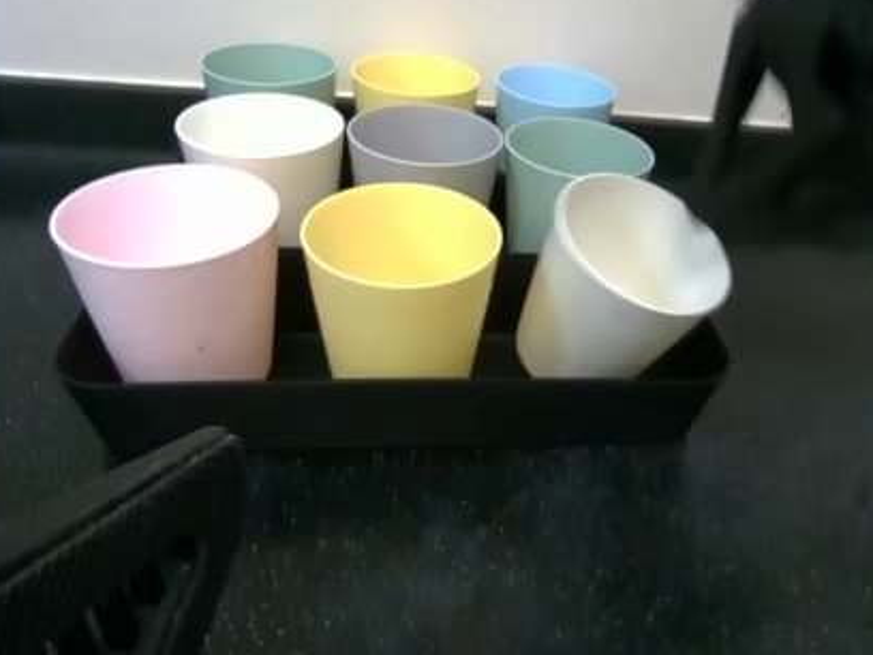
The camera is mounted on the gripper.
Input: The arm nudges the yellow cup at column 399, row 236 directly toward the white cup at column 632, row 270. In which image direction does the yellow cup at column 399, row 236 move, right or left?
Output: right
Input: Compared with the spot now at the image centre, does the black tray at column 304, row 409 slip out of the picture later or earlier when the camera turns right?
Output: earlier
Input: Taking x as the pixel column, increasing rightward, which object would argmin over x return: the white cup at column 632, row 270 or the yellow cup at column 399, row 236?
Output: the yellow cup
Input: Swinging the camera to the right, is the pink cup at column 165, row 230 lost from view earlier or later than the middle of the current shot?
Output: earlier
